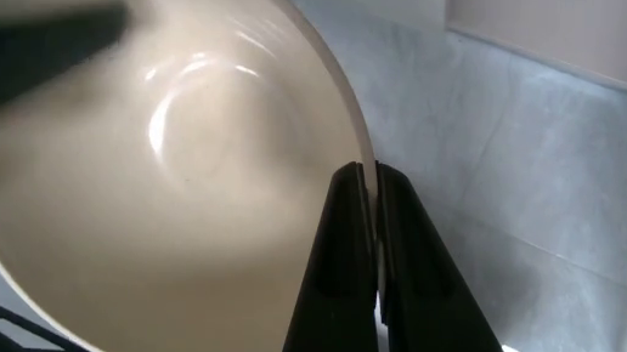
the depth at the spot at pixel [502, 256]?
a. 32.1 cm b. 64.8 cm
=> b
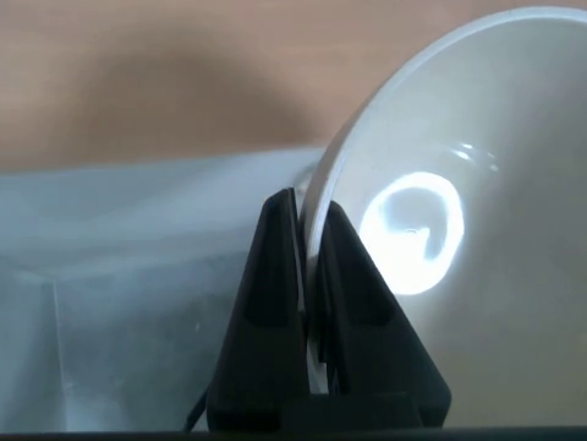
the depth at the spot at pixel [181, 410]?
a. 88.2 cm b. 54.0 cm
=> a
